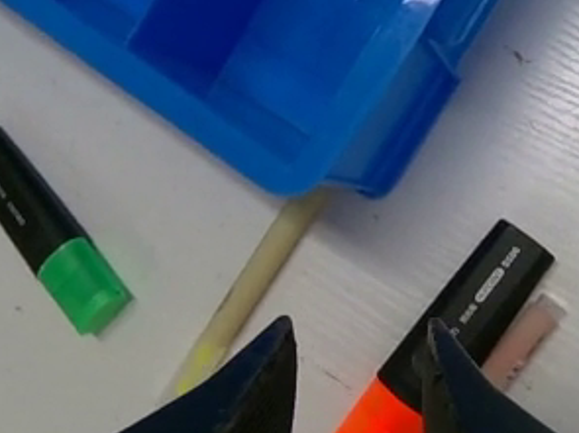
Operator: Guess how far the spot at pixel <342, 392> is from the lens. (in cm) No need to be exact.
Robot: Roughly 29 centimetres from the viewpoint.
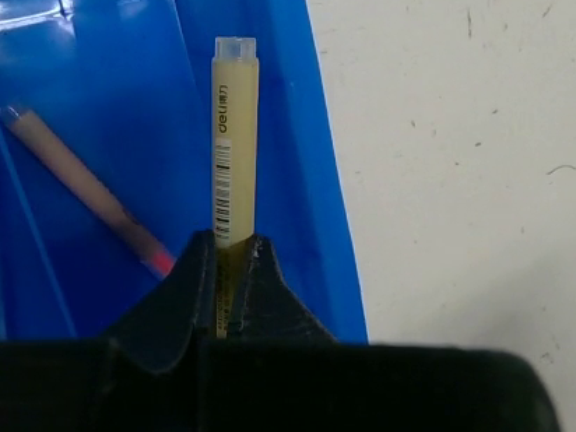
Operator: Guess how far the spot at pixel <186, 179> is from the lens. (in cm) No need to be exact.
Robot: Roughly 24 centimetres from the viewpoint.
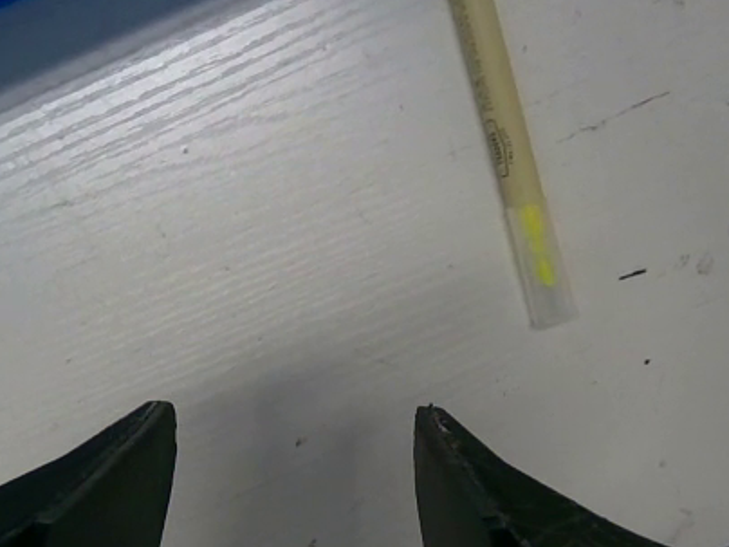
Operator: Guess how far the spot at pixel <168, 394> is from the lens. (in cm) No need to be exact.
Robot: Roughly 21 centimetres from the viewpoint.
